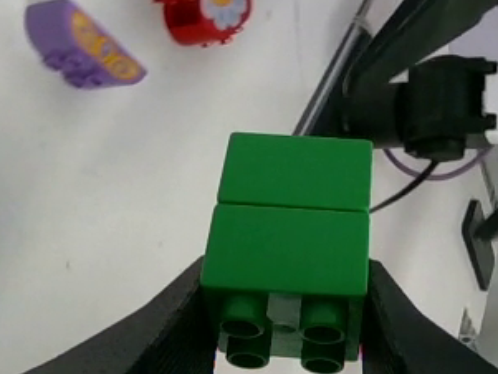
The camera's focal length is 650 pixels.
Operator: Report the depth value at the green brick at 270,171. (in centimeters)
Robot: 13.7 cm
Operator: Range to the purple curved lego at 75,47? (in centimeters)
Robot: 33.1 cm
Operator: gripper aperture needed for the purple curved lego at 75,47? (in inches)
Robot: 1.3 in
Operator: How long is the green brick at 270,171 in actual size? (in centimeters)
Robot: 3.1 cm
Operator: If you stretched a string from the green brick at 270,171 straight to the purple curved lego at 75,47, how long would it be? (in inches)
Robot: 9.3 in
